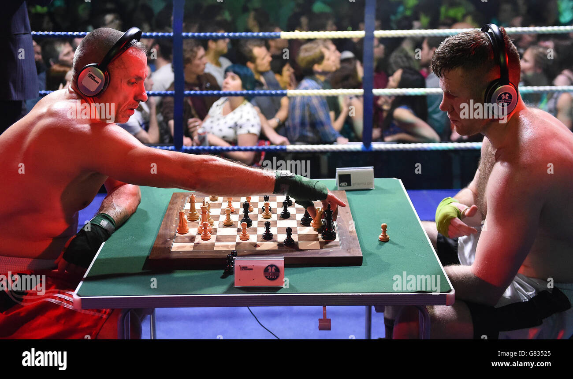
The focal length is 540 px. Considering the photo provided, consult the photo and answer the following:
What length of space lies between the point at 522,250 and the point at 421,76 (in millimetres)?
2876

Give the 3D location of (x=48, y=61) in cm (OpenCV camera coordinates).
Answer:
(-199, -107, 452)

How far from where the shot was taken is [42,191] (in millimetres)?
1990

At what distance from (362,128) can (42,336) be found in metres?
2.82

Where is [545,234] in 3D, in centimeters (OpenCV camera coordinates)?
(90, 16, 189)

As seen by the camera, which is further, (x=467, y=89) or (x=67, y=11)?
(x=67, y=11)

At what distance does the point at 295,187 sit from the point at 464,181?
3.01 metres

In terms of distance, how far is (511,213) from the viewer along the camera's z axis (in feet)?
5.83

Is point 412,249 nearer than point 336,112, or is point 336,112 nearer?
point 412,249

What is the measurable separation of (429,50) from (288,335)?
2811 millimetres

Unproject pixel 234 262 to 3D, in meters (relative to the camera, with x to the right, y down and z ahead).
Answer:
(-0.17, 0.24, 1.79)

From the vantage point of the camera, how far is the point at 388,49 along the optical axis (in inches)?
186

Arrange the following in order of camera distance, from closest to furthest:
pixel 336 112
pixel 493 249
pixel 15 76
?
pixel 493 249
pixel 15 76
pixel 336 112

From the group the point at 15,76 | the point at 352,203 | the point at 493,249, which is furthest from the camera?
the point at 15,76

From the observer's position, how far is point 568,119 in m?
4.44

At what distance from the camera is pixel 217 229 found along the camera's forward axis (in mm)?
2109

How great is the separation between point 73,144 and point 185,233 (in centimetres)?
52

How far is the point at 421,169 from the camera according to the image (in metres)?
4.57

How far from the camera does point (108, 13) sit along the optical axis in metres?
4.70

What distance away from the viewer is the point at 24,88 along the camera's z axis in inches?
134

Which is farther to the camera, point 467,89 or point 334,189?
point 334,189

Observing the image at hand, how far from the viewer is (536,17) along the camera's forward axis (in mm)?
4918

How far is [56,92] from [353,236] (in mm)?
1368
